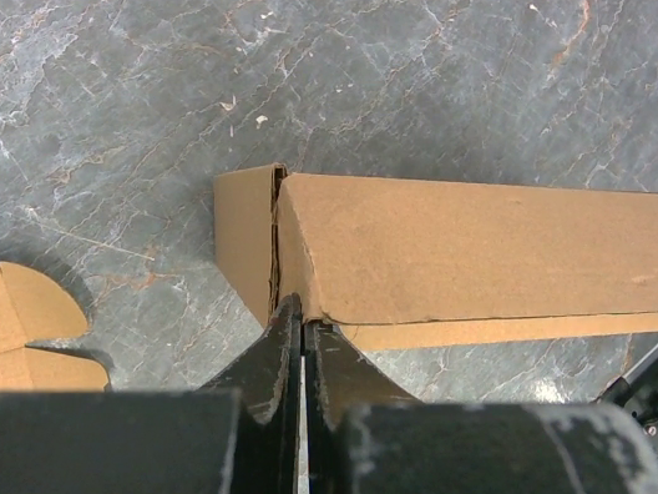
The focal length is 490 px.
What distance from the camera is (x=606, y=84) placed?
453 mm

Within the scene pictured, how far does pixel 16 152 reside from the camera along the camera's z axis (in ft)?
0.962

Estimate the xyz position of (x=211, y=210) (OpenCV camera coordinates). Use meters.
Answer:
(-0.081, -0.025, 0.332)

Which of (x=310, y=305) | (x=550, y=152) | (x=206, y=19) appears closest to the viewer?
(x=310, y=305)

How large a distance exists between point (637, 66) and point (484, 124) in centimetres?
18.6

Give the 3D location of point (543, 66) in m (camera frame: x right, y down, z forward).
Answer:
(0.187, -0.157, 0.430)

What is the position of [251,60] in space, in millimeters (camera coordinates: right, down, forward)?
(-56, -133, 344)

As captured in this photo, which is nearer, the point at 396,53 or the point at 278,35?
the point at 278,35

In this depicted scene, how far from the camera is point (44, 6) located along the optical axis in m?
0.300

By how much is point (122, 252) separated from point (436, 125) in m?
0.255

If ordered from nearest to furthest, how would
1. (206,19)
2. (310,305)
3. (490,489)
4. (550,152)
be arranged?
1. (490,489)
2. (310,305)
3. (206,19)
4. (550,152)

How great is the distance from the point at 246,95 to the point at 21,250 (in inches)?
6.99

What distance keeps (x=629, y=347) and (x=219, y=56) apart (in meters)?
0.434

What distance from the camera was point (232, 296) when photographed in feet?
1.102

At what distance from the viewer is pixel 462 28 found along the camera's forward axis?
40.3 centimetres

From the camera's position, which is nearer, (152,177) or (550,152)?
(152,177)

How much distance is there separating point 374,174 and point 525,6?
0.210m

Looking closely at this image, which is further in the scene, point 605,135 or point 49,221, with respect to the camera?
point 605,135

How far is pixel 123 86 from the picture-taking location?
0.315 meters

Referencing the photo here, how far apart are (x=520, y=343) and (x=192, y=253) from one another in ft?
0.908

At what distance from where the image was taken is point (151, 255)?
1.046ft

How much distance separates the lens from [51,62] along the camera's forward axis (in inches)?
11.84

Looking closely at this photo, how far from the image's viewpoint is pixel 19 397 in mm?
33
